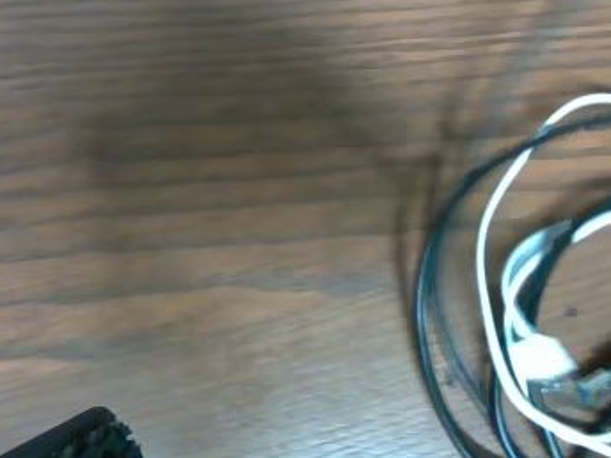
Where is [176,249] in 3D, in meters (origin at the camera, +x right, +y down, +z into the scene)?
(-0.044, 0.007, 0.215)

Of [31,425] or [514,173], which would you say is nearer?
[31,425]

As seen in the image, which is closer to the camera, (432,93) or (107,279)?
(107,279)

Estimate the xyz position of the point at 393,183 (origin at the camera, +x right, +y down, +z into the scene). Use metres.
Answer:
(0.035, -0.018, 0.225)

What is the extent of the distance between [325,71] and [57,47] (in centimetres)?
9.5

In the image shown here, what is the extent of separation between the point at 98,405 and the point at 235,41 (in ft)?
0.455

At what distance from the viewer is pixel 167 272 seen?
0.700 feet

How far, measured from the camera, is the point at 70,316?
0.209 metres

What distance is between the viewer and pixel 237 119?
0.734 feet

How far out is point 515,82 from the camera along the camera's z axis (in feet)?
0.773

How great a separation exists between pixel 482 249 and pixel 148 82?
140 mm

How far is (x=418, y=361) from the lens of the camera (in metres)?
0.215

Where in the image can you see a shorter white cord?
(608, 100)

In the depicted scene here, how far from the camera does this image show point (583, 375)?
0.218m

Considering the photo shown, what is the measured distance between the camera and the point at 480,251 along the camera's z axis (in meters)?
0.222

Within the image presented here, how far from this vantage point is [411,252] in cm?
22.1

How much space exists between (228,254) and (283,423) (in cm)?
6.3
